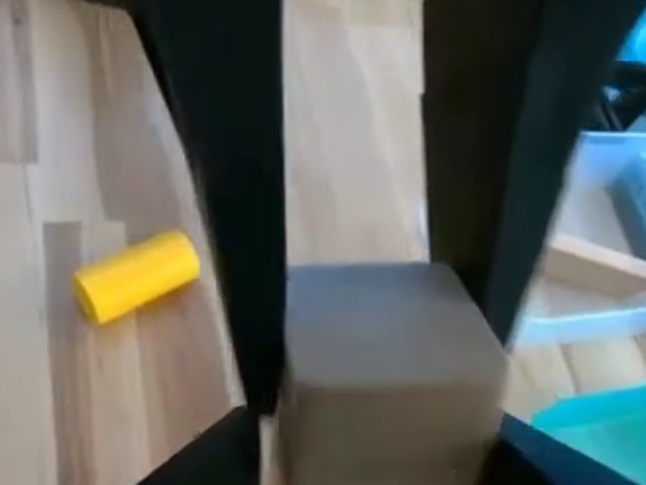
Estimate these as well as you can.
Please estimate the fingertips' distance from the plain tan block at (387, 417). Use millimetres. 24
